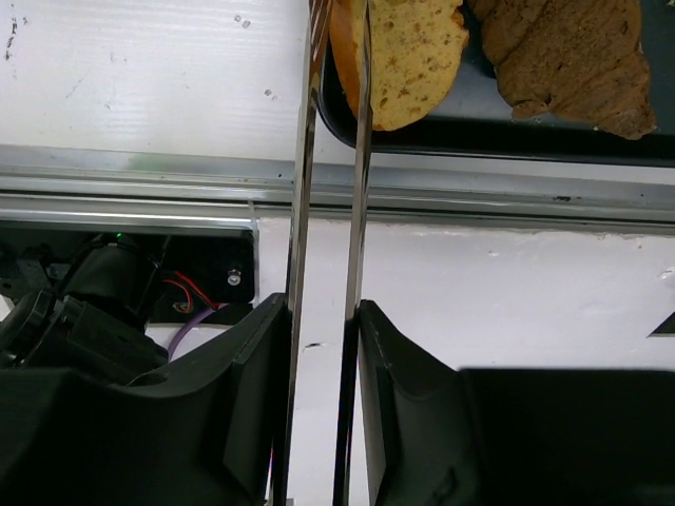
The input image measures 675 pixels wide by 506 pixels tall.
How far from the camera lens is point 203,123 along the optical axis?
10.39 inches

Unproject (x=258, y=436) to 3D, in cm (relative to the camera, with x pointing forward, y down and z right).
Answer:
(10.5, 4.6, -2.0)

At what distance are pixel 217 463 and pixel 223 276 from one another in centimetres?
27.6

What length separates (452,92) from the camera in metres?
0.26

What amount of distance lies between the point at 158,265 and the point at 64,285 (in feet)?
0.21

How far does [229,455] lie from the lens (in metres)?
0.08

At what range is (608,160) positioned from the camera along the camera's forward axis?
0.27 metres

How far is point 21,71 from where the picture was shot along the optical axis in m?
0.24

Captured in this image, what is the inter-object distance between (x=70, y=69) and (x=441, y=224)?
0.862ft

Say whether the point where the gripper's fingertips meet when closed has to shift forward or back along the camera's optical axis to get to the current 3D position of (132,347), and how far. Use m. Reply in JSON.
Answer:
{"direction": "forward", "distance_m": 0.076}

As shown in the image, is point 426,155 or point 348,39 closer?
point 348,39

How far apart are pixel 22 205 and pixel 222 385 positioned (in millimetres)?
294

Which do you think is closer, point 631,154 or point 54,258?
point 631,154

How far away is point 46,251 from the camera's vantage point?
0.31 m

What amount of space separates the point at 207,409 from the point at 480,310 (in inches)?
14.01

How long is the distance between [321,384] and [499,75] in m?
0.34

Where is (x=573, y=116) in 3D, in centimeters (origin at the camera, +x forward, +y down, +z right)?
(22.0, -7.5, 12.6)

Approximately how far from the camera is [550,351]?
436mm

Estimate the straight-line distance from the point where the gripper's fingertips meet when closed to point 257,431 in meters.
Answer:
0.06

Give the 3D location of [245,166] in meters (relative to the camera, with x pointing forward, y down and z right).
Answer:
(0.285, -0.062, -0.063)

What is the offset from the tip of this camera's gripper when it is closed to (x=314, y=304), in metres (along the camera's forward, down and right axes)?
(0.218, 0.025, -0.014)

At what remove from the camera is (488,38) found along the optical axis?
0.22m

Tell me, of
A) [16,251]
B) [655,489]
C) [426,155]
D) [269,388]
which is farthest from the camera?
[16,251]

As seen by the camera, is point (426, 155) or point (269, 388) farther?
point (426, 155)

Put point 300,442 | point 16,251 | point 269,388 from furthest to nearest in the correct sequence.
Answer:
point 300,442, point 16,251, point 269,388

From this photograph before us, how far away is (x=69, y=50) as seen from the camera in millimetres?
231

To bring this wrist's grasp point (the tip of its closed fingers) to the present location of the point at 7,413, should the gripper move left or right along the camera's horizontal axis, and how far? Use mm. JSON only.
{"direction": "left", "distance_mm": 20}
